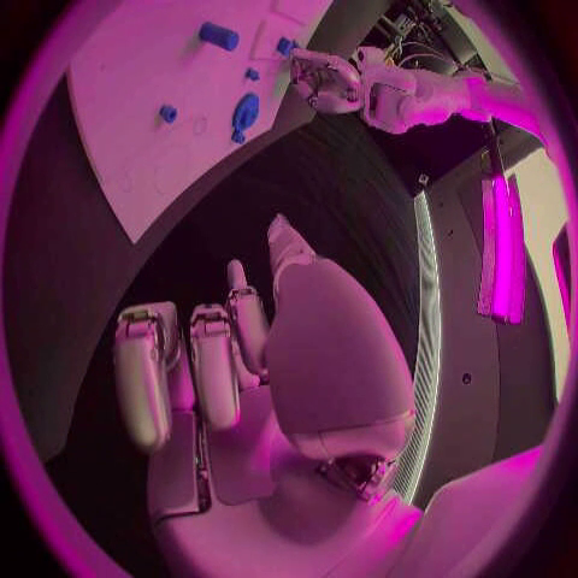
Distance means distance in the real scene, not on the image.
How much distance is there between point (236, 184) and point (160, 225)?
21.6 cm

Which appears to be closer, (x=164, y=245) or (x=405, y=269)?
(x=164, y=245)

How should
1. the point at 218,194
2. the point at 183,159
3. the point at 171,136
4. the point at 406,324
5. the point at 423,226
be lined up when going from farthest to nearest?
the point at 423,226, the point at 406,324, the point at 218,194, the point at 183,159, the point at 171,136

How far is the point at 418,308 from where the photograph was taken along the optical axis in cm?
172.1

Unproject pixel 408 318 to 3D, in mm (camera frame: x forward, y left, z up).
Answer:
(1452, -1340, -269)

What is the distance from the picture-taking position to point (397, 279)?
4.420 feet

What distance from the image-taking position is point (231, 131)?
23.3 cm

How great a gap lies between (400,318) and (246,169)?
159.2cm

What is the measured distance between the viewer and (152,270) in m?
0.25

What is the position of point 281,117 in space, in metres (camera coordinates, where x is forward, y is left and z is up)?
(0.366, 0.013, 0.391)

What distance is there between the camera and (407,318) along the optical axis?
142.9cm

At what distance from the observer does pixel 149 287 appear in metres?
0.24

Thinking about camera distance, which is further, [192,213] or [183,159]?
[192,213]

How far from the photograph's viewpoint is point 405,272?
1.51 meters

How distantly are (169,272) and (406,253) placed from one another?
2192 mm

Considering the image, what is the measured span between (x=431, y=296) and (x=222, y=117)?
259.7 centimetres

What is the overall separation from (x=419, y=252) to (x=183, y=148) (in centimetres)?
295.4

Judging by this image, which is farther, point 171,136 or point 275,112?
point 275,112

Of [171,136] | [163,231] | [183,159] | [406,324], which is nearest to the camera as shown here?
[171,136]

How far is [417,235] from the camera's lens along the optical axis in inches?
84.53

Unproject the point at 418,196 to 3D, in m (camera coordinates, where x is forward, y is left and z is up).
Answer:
(2.323, -2.573, 1.411)

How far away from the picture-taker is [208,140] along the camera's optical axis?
19.8 centimetres

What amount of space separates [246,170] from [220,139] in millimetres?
182
